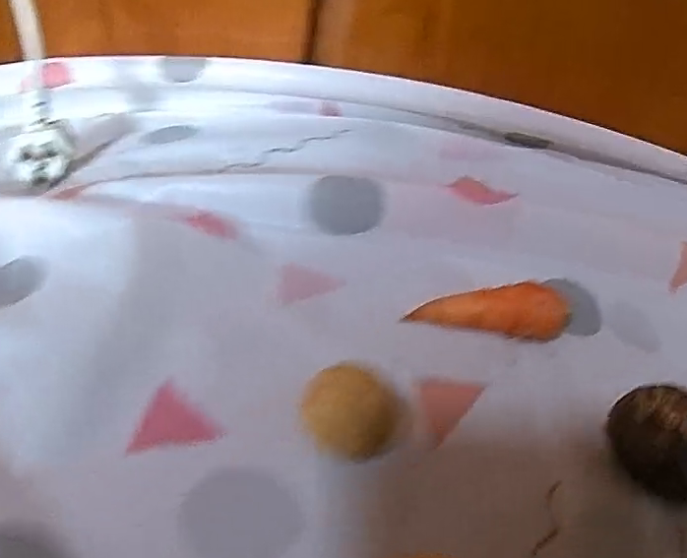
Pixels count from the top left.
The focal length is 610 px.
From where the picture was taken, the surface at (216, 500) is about 14.1 centimeters away.
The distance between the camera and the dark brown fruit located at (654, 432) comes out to 16.0 centimeters.
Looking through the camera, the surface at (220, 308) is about 20.2 centimeters away.
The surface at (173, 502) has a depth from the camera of 13.8 centimeters.
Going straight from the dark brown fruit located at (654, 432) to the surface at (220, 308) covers 14.5 centimeters.
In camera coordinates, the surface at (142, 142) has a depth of 31.7 centimeters.
